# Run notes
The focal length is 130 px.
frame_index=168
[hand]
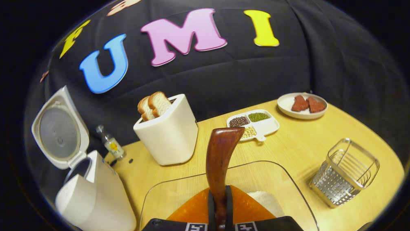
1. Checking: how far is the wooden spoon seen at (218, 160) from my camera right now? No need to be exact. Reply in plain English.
Around 95 mm.
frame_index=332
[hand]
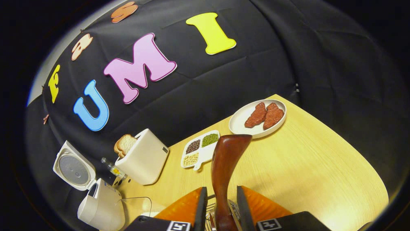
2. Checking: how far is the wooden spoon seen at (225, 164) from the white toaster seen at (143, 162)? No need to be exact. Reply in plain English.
About 395 mm apart.
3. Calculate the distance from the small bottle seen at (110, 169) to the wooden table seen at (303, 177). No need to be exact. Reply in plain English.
It comes to 854 mm.
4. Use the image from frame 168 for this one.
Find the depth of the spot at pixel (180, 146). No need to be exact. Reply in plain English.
Close to 328 mm.
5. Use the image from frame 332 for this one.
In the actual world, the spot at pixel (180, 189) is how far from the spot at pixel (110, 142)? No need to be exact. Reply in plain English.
Approximately 681 mm.
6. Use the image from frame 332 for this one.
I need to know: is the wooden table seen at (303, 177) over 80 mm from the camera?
Yes.
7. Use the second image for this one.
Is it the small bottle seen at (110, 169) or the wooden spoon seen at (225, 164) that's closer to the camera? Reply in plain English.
The wooden spoon is in front.
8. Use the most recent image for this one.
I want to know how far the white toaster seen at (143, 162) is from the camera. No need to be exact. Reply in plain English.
404 mm, roughly.
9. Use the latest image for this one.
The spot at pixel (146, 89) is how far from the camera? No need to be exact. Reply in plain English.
The camera is 620 mm from the spot at pixel (146, 89).
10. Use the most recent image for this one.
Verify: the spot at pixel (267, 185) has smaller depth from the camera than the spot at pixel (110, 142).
Yes.
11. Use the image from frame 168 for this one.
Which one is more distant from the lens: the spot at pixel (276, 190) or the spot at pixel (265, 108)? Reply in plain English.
It's the spot at pixel (265, 108).
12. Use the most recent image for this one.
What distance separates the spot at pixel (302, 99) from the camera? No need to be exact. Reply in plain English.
Depth: 652 mm.
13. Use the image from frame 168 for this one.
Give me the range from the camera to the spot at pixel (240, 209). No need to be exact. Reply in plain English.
Looks like 75 mm.
